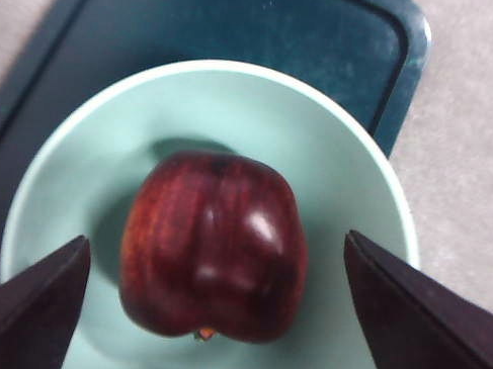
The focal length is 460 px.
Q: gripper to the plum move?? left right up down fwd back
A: 0.003 m left, 0.011 m down and 0.016 m forward
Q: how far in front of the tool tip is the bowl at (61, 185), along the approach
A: About 0.038 m
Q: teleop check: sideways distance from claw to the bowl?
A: 0.055 m left
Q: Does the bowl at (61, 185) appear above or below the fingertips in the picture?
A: Above
